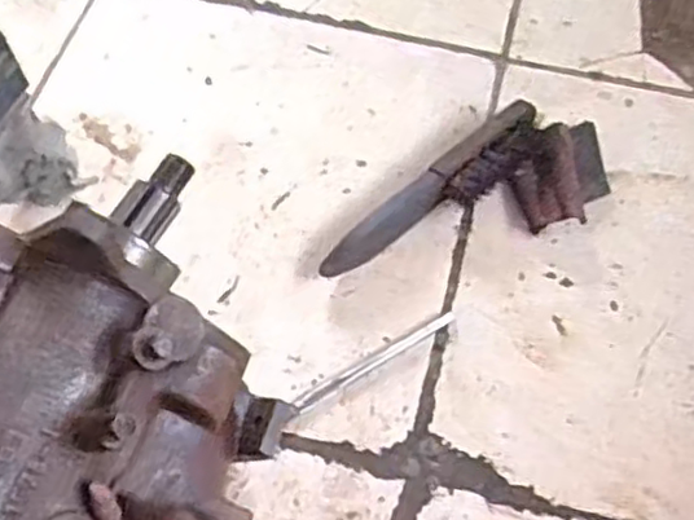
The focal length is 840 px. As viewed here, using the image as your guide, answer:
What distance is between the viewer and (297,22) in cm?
80.7

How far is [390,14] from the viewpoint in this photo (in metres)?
0.809

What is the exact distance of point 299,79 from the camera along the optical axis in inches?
30.28

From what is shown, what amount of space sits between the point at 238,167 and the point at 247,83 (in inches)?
3.72

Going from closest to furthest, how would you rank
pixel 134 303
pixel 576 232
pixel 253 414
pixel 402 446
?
pixel 134 303, pixel 253 414, pixel 402 446, pixel 576 232

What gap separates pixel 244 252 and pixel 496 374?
223mm

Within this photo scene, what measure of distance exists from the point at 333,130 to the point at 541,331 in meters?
0.255

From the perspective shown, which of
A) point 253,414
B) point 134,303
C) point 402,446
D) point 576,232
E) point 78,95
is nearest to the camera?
point 134,303

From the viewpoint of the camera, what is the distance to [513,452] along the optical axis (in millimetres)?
600

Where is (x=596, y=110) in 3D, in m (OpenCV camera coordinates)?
(0.222, -0.133, 0.744)

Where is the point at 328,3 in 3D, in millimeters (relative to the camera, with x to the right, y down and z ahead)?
(-18, -249, 816)

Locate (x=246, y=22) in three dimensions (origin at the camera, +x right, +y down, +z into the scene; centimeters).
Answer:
(-9.6, -22.8, 80.9)

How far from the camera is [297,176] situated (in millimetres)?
720

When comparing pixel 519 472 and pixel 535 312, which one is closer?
pixel 519 472

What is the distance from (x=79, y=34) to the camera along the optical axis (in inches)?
31.39

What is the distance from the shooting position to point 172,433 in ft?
1.544

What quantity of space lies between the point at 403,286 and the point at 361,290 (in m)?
0.033

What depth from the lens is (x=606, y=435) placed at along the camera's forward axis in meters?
0.603

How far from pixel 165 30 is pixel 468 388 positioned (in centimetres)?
44.6

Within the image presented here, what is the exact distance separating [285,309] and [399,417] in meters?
0.123

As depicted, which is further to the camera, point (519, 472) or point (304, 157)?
point (304, 157)

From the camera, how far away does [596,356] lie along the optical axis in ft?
2.080
